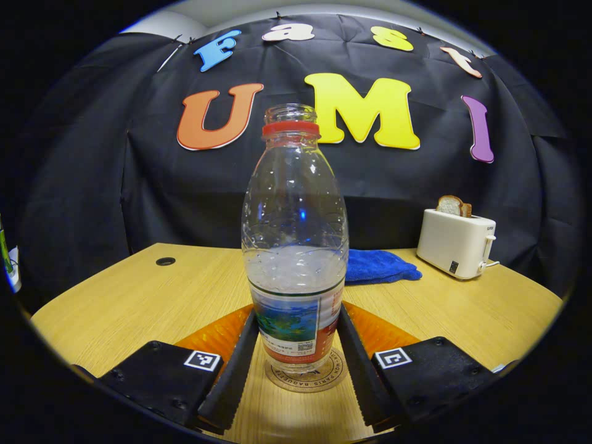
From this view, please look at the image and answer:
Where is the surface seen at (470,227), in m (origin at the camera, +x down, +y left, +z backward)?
(0.009, -0.335, -0.270)

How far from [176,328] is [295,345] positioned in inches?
7.38

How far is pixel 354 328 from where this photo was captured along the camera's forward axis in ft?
0.32

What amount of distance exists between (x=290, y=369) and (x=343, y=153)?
1.592 ft

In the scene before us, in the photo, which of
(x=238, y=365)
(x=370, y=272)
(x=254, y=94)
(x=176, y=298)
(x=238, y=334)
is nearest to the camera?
(x=238, y=365)

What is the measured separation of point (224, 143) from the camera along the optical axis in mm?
469

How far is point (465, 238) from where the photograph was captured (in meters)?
0.28

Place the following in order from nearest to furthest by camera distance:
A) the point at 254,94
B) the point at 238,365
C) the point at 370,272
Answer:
the point at 238,365 < the point at 370,272 < the point at 254,94

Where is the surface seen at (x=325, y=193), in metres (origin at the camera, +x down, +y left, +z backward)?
(-0.016, -0.015, -0.095)

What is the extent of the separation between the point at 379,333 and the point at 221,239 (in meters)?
0.50

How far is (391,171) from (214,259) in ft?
1.67

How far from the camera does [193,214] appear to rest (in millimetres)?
504

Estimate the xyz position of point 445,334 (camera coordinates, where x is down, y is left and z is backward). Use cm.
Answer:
(16.3, -19.2, -15.7)

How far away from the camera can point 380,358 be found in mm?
59

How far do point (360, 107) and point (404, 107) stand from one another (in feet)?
0.49

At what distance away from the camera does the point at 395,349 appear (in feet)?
0.21

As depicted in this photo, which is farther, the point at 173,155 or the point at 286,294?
the point at 173,155

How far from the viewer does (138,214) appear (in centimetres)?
52.3

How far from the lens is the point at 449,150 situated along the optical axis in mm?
438

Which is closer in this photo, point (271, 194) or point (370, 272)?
point (271, 194)

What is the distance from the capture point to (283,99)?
1.478 feet

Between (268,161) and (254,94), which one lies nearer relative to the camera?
(268,161)

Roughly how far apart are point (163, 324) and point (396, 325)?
1.019ft
